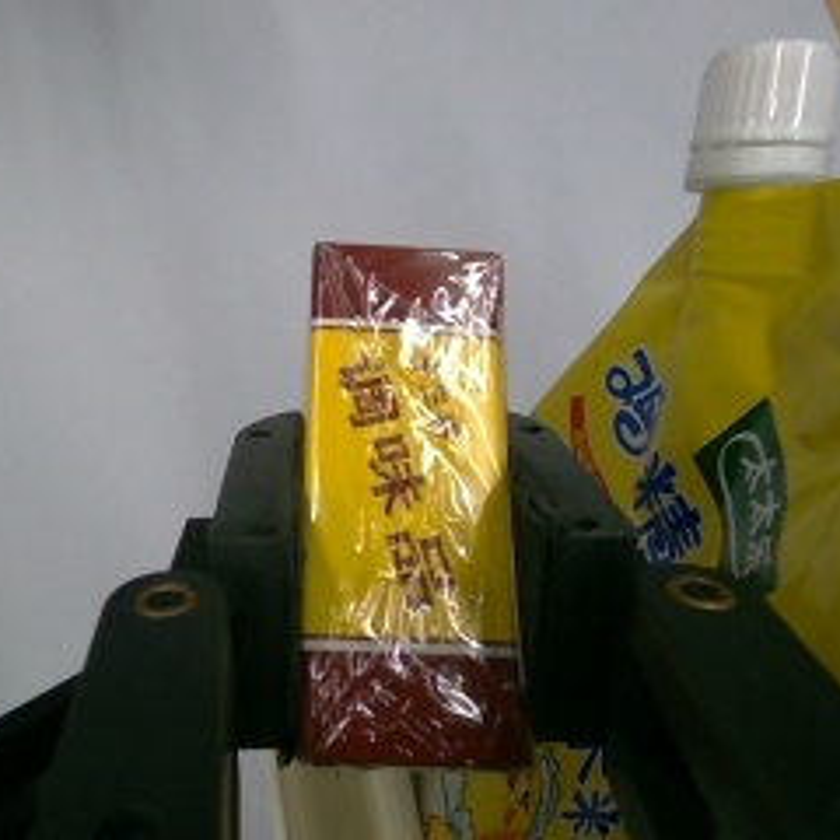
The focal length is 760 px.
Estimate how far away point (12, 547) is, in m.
0.271
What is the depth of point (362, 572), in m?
0.088
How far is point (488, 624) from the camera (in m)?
0.086
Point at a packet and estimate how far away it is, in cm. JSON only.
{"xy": [411, 575], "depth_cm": 8.8}
